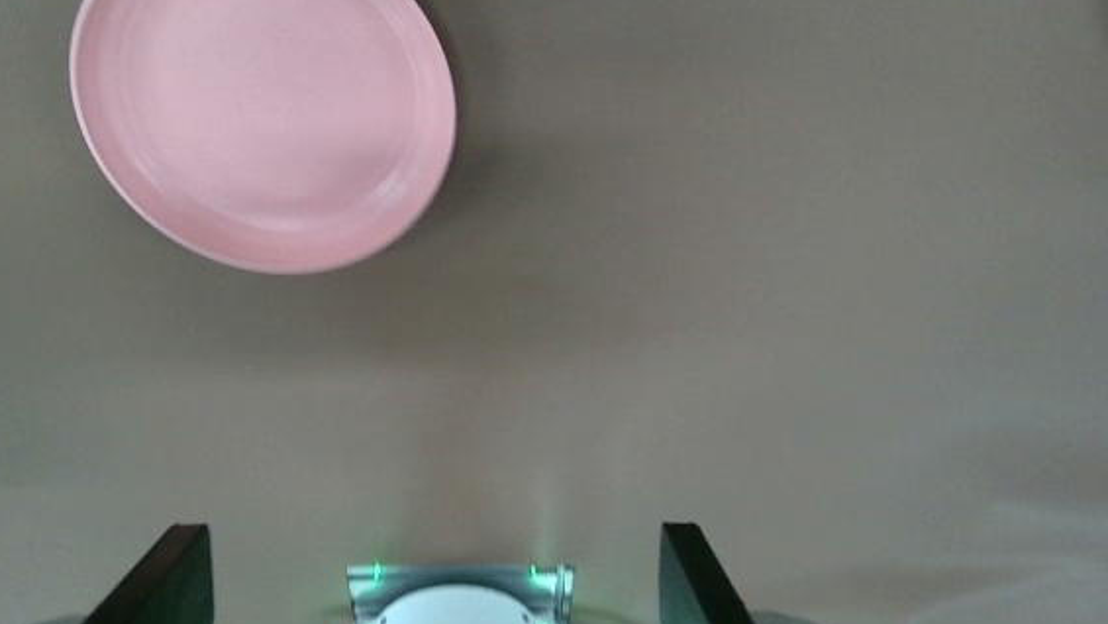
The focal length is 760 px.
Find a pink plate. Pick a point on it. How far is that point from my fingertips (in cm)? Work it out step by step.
Where the fingertips would meet: pixel (438, 539), depth ≈ 16.4 cm
Pink plate: pixel (265, 95), depth ≈ 41.8 cm
Ahead = object depth - fingertip depth = 41.8 - 16.4 = 25.4 cm
Right of the fingertips ≈ -11.1 cm
Down from the fingertips ≈ -14.8 cm
Distance = sqrt(ahead^2 + right^2 + down^2) = sqrt(25.4^2 + (-11.1)^2 + (-14.8)^2) = 31.4 cm
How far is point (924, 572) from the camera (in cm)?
67.1
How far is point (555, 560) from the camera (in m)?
0.64
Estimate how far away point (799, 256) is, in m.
0.49
